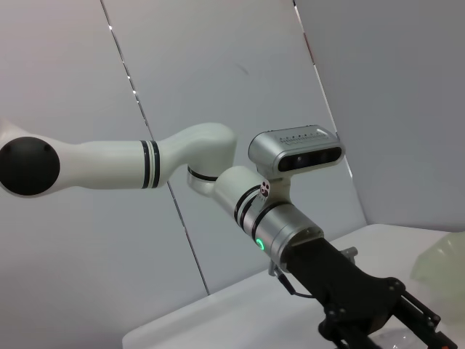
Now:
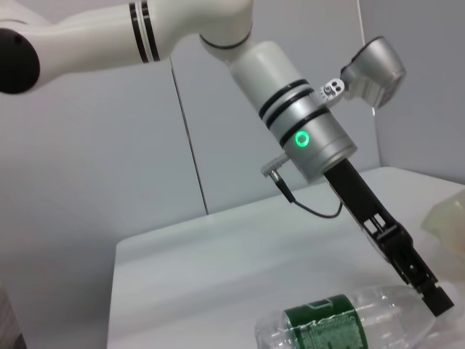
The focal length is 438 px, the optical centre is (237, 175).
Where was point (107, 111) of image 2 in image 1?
[102, 208]
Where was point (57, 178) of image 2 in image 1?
[59, 279]
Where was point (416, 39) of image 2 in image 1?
[376, 108]
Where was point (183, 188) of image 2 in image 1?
[182, 272]
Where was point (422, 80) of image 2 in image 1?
[388, 142]
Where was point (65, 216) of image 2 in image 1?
[69, 316]
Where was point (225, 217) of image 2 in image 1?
[226, 295]
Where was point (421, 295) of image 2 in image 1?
[421, 341]
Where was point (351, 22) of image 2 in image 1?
[316, 100]
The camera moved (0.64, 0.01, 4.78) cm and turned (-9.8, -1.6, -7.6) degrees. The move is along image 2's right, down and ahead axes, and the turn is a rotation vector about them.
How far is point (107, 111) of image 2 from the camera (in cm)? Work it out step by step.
In image 1: (102, 208)
Lens distortion: small
With the camera's turn undone = (102, 208) rotated by (9.8, 1.6, 7.6) degrees = (116, 116)
Disparity in x = 116 − 107 = 9 px, too small to triangulate
Depth by eye ≈ 82.6 cm
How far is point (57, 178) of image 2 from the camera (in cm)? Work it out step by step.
In image 1: (59, 279)
Lens distortion: small
With the camera's turn undone = (59, 279) rotated by (9.8, 1.6, 7.6) degrees = (70, 179)
Disparity in x = 70 − 57 = 13 px
Pixels from centre = 70 − 237 = -167 px
Depth = (focal length × move right − pixels from centre × move ahead) ÷ disparity = (438 × 0.64 − (-167) × 4.78) ÷ 13 = (280.32 − (-798.26)) ÷ 13 = 1078.58 ÷ 13 = 83.0 cm
